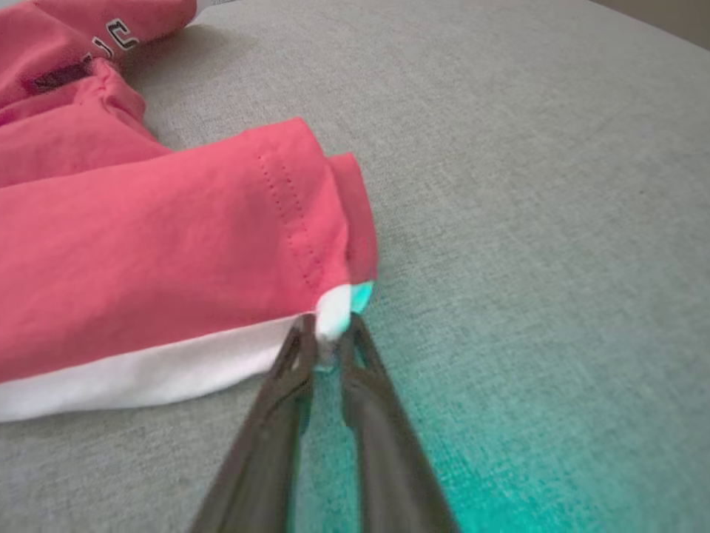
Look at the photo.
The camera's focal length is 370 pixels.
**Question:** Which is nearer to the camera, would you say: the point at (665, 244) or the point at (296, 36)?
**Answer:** The point at (665, 244)

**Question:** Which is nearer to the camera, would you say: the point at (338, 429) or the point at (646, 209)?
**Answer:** The point at (338, 429)

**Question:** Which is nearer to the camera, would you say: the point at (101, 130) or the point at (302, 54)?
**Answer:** The point at (101, 130)

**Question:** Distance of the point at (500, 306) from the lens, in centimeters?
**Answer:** About 10.7 cm

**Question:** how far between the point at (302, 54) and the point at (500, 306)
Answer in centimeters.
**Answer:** About 17.2 cm

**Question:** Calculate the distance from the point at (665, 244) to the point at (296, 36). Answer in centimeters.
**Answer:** About 20.8 cm

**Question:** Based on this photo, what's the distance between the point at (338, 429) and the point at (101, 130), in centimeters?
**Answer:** About 12.3 cm

